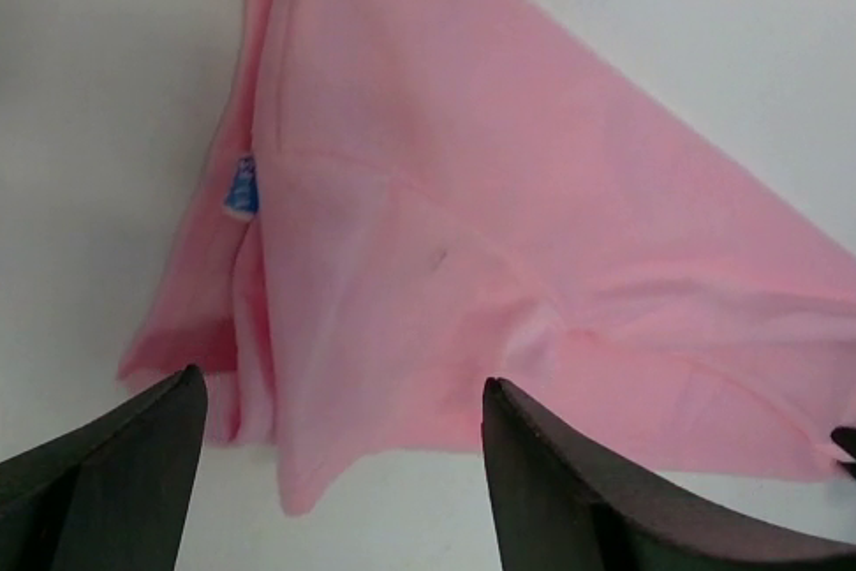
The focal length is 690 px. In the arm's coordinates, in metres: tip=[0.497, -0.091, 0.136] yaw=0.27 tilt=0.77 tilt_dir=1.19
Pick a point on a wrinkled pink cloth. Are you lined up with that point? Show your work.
Wrinkled pink cloth: at (483, 210)
Going straight down, the gripper lands at: (186, 272)
Gap right in the picture ~ 0.131 m
Gap up in the picture ~ 0.013 m
Picture right, in the arm's axes = (cos(yaw), sin(yaw)) = (cos(0.27), sin(0.27)) = (0.964, 0.267)
Picture up, in the arm's axes = (-sin(yaw), cos(yaw)) = (-0.267, 0.964)
Move = gap right * picture right + gap up * picture up = 0.131 * (0.964, 0.267) + 0.013 * (-0.267, 0.964) = (0.123, 0.048) m
New position = tip + move = (0.497, -0.091) + (0.123, 0.048) = (0.620, -0.043) m
Distance to move = sqrt(0.123**2 + 0.048**2) = 0.132 m
Lined up (within 0.02 m)? 0.132 >= 0.02, so no
